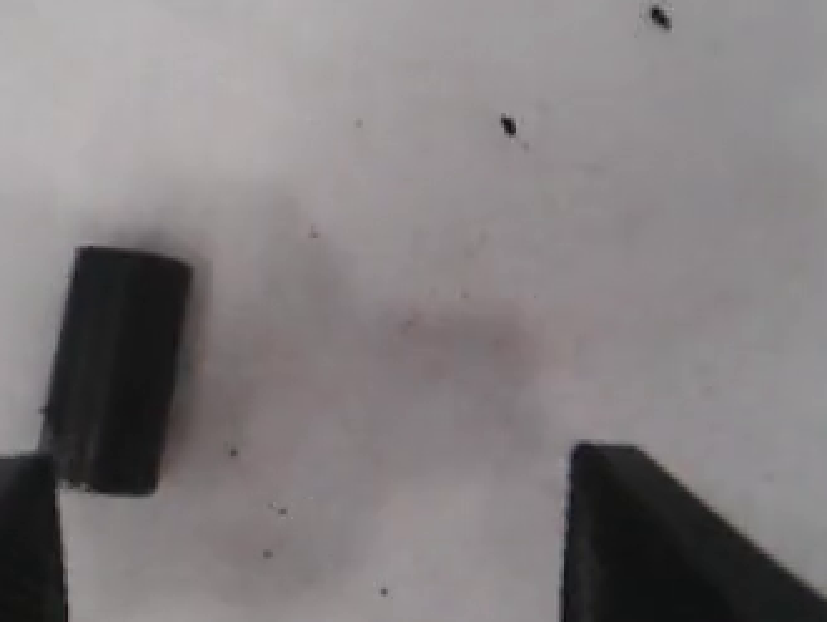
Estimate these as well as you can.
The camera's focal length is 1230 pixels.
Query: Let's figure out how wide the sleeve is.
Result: 1.7 cm
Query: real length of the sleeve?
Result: 3.3 cm
